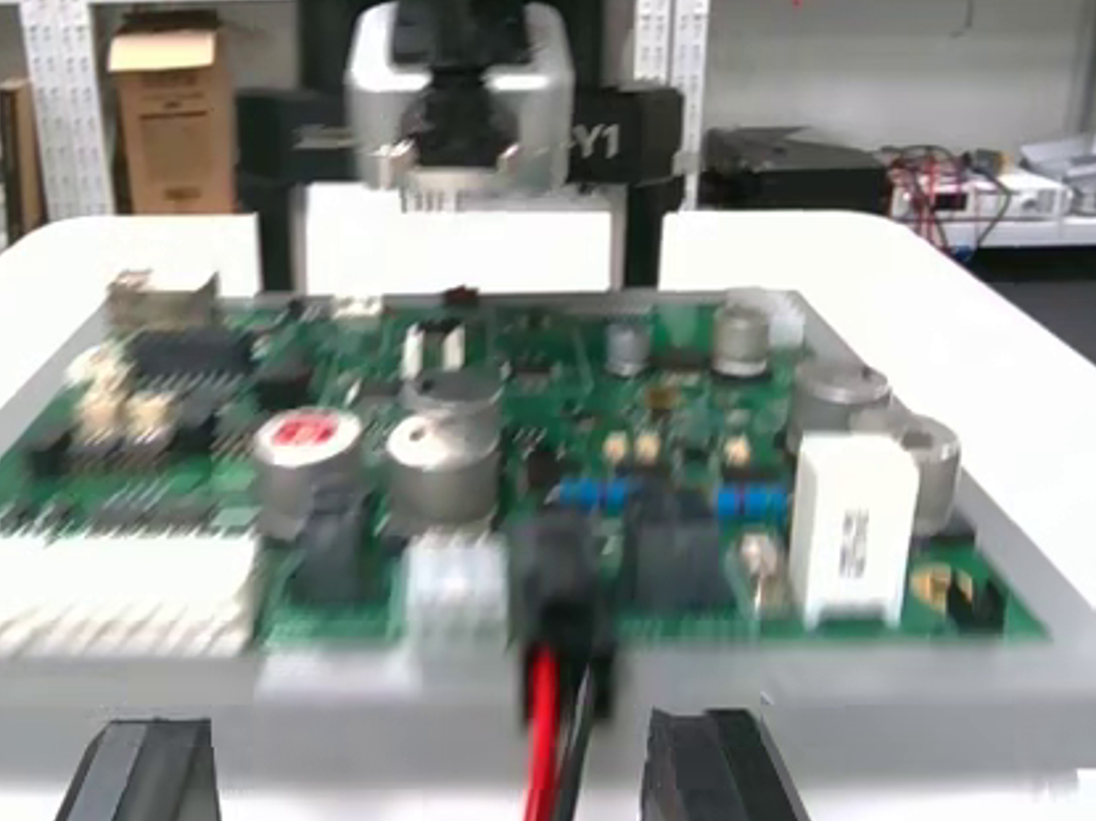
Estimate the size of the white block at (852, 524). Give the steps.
Actual size ≈ 2.8 cm
Endpoints: (844, 614), (862, 435)
Size in the image = sqrt((862 - 844)^2 + (614 - 435)^2) = 180 px
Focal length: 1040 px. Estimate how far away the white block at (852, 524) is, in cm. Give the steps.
Depth = focal length * actual size / size in the image = 1040 * 2.8 / 180 = 16.2 cm
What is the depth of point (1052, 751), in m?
0.146
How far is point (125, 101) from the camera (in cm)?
252.6
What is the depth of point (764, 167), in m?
2.574
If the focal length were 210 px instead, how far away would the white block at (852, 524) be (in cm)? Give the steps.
Depth = focal length * actual size / size in the image = 210 * 2.8 / 180 = 3.3 cm
